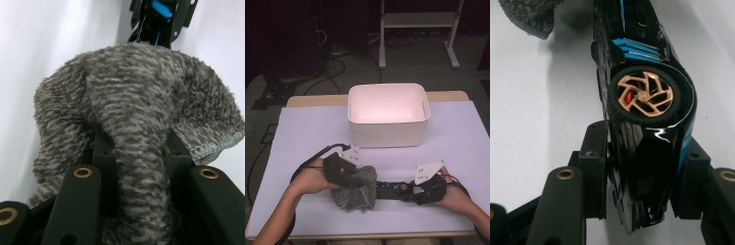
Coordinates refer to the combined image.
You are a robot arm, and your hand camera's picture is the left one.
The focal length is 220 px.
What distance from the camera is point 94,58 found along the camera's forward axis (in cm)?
9.1

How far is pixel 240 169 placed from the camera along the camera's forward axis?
0.623ft

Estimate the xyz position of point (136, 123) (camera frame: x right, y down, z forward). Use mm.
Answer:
(5, 1, 80)

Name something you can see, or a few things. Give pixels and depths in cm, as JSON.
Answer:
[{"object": "grey fuzzy cloth", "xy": [136, 96], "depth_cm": 8.3}]

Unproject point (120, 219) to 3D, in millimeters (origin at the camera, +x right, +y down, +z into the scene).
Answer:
(-1, 34, 77)

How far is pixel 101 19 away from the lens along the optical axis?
0.223 meters

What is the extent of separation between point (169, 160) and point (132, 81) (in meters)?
0.033

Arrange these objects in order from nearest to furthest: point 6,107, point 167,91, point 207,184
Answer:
1. point 207,184
2. point 167,91
3. point 6,107

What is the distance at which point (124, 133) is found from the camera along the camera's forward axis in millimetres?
79

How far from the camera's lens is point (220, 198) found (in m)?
0.062

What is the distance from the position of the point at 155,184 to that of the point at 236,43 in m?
0.211

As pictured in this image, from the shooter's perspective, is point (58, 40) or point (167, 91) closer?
point (167, 91)

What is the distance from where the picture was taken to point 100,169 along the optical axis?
7.7cm

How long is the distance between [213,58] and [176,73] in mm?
152

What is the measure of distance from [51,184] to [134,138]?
0.043 metres

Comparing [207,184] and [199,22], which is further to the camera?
[199,22]

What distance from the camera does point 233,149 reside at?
0.639 feet

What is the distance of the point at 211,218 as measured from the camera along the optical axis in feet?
0.186
